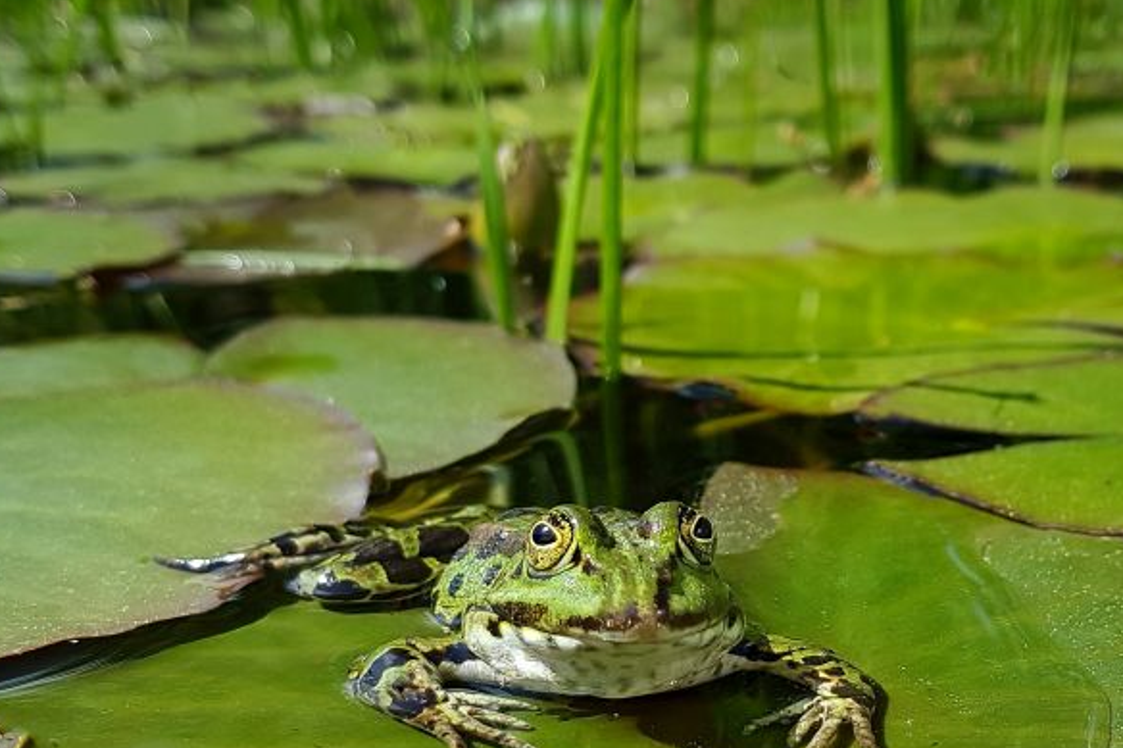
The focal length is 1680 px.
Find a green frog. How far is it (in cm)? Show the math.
Position in the image: (550, 620)
Edge pixels: (162, 560), (881, 691)
Span in the image = √((881 - 162)² + (691 - 560)²) = 731 px
Real span ≈ 8.8 cm
Depth = focal length · real span / span in the image = 1680 · 8.8 / 731 = 20.2 cm
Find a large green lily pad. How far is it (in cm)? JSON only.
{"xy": [925, 318], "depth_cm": 34.2}
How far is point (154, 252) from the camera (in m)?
0.371
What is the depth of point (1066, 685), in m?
0.197
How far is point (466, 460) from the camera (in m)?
0.275
